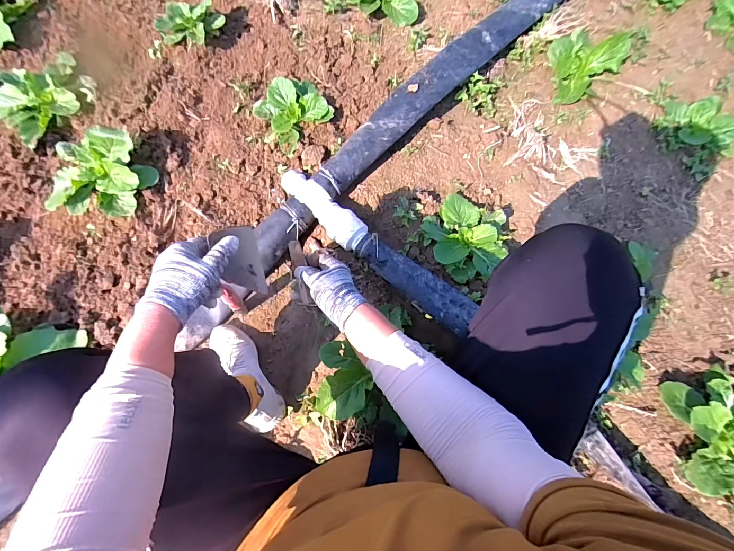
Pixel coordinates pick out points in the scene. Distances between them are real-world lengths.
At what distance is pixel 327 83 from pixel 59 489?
3.543 ft

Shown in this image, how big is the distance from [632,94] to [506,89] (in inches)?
16.60

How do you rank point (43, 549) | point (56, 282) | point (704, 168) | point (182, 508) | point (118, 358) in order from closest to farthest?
point (43, 549) → point (118, 358) → point (182, 508) → point (56, 282) → point (704, 168)

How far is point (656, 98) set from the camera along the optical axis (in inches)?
43.62

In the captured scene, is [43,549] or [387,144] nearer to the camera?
[43,549]

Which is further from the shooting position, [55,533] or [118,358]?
[118,358]

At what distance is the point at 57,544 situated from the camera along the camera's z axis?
0.235 m

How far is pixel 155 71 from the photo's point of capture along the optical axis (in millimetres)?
1021

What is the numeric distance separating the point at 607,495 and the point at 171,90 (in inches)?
49.69

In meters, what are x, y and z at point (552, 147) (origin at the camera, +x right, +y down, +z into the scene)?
(0.547, -0.377, 1.016)

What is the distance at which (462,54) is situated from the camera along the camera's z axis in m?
1.012

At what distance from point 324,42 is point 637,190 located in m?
1.034

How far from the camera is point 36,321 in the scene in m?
0.790

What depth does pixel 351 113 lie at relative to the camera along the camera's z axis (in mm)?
995

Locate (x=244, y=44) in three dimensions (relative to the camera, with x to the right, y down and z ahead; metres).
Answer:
(-0.389, -0.733, 1.095)

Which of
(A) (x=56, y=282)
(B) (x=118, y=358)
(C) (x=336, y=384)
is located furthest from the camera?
(A) (x=56, y=282)

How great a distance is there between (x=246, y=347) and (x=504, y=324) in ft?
1.823

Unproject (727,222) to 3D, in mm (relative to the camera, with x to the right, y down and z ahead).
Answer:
(1050, -155, 1004)

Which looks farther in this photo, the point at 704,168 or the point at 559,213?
the point at 704,168

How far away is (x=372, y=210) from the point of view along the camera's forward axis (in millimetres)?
869

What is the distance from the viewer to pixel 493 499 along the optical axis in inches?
11.23

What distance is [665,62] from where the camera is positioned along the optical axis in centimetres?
120.8

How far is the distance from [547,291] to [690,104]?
1.250 metres
